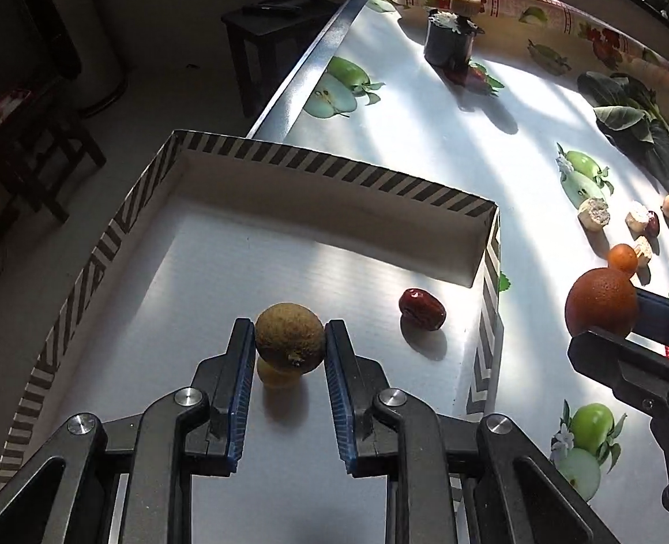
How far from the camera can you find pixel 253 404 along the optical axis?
7.11 inches

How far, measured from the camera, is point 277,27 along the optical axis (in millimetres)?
882

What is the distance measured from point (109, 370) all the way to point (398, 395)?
175 mm

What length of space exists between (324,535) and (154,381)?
12.9cm

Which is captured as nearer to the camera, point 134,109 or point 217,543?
point 217,543

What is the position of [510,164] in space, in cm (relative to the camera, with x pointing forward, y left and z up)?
(28.6, -16.3, 9.4)

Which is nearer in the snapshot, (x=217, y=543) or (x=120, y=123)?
(x=217, y=543)

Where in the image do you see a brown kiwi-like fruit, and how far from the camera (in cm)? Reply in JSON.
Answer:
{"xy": [290, 342], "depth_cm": 11.2}

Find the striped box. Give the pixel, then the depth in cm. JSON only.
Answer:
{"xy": [338, 173], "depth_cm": 22.4}

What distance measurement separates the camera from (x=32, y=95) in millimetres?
752

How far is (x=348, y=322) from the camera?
0.680 ft

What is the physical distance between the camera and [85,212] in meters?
1.11

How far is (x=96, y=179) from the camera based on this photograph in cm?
117.6

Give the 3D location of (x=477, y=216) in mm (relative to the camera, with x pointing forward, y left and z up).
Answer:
(218, -94, 35)

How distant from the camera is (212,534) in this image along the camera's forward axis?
0.14 m

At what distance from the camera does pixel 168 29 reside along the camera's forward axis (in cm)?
128.0

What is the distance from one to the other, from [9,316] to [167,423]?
4.649 ft

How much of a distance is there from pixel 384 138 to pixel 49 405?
1.033 ft

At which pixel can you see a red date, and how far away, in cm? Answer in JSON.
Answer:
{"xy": [421, 309], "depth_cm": 19.5}
